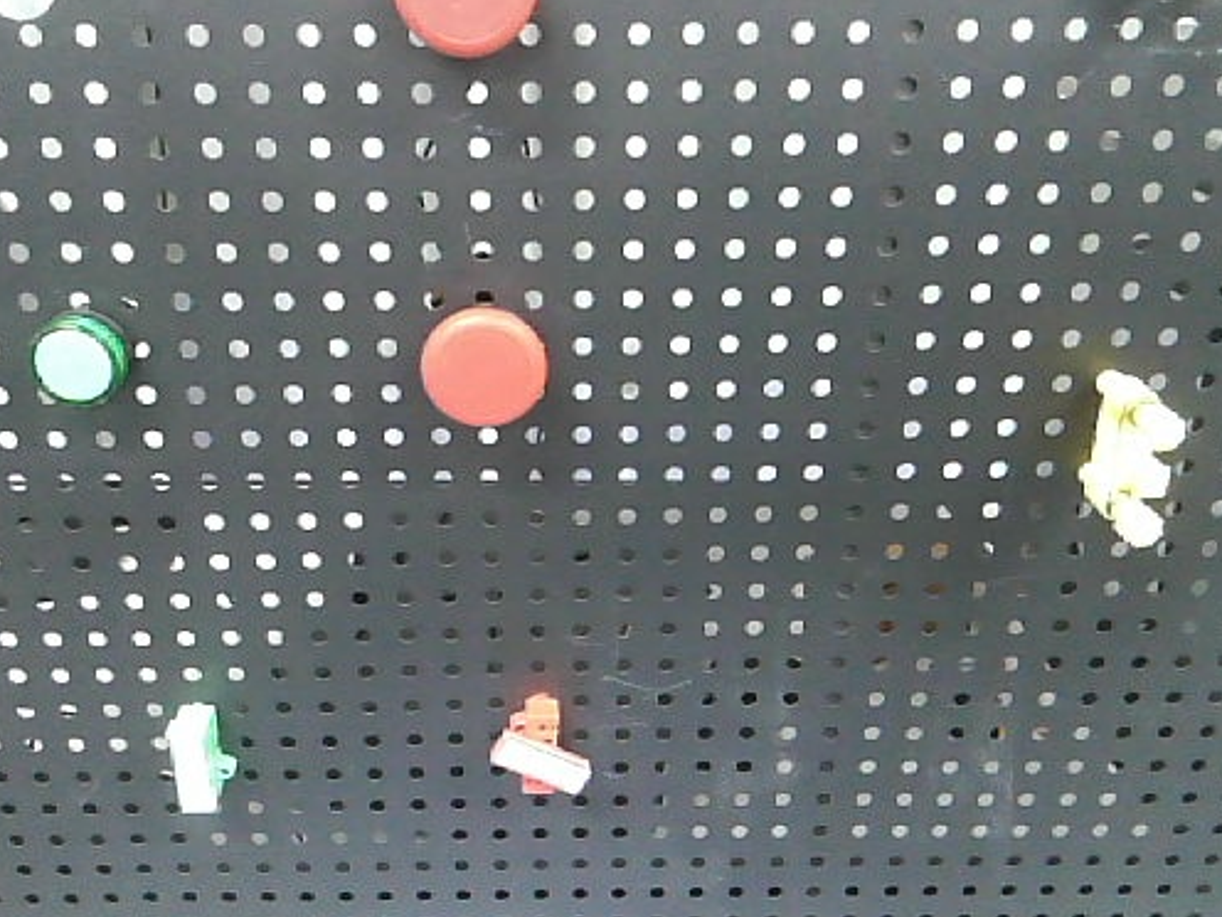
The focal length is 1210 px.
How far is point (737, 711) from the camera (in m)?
0.456
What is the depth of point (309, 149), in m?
0.362
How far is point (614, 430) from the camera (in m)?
0.405
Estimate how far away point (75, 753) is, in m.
0.462
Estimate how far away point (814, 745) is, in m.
0.465
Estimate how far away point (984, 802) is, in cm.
47.8
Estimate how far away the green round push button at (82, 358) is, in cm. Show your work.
Endpoints: (82, 311), (82, 405)
True span ≈ 2.9 cm
Span in the image = 405 - 311 = 94 px
Depth = focal length * true span / span in the image = 1210 * 2.9 / 94 = 37.3 cm
